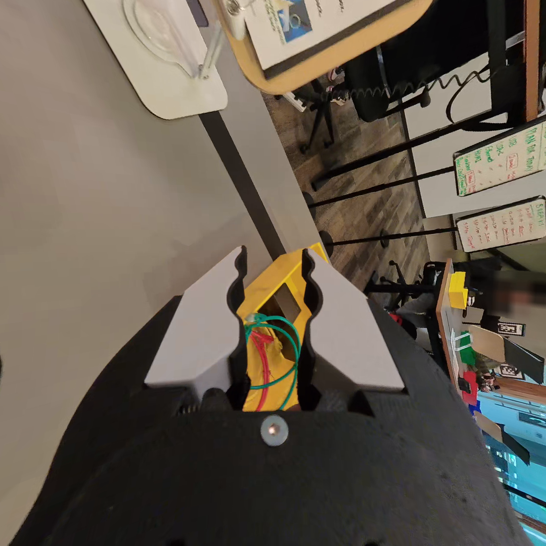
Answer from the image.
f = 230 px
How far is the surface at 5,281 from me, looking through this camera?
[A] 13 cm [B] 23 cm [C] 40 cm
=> B
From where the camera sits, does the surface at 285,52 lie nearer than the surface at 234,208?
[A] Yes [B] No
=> A
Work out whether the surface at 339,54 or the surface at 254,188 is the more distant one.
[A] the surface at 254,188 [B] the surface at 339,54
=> A
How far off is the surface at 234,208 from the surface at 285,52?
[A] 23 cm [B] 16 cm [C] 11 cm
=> A
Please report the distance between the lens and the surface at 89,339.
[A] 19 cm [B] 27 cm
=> B
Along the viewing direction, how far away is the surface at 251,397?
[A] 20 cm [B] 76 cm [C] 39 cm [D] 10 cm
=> C
